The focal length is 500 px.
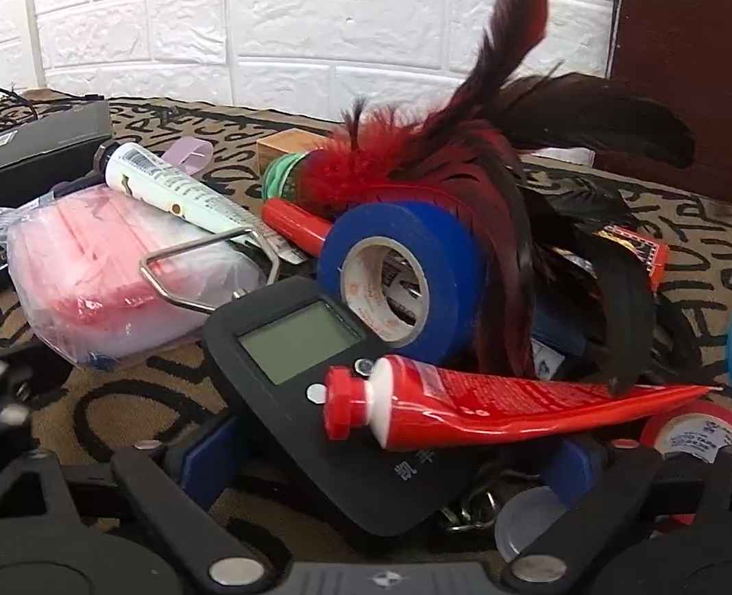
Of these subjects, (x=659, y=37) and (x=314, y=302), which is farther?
(x=659, y=37)

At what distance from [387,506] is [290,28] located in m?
0.357

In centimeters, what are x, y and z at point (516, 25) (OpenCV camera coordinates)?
(4.7, -8.7, 14.0)

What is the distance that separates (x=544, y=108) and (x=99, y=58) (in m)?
0.469

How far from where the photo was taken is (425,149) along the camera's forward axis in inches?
6.23

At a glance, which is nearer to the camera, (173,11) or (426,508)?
(426,508)

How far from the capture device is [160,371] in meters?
0.154

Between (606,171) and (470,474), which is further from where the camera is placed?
(606,171)

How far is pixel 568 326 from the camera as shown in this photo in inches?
5.72

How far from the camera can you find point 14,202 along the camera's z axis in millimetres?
224

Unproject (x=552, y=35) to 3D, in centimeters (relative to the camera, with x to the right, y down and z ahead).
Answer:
(11.7, -16.8, 27.7)

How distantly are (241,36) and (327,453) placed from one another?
0.370 meters

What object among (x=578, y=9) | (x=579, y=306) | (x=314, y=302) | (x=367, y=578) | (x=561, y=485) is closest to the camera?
(x=367, y=578)

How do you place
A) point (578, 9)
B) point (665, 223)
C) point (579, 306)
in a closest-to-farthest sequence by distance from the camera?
point (579, 306) → point (665, 223) → point (578, 9)

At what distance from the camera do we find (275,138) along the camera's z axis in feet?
0.881

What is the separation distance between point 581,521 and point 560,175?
257mm

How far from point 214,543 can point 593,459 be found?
0.068 metres

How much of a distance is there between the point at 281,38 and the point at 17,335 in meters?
0.292

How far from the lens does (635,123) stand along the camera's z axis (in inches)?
6.04

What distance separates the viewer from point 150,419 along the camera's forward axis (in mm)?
140

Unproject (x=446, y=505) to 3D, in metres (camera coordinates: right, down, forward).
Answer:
(0.016, 0.043, 0.097)

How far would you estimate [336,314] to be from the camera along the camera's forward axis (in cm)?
12.1

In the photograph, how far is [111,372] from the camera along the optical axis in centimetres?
15.4
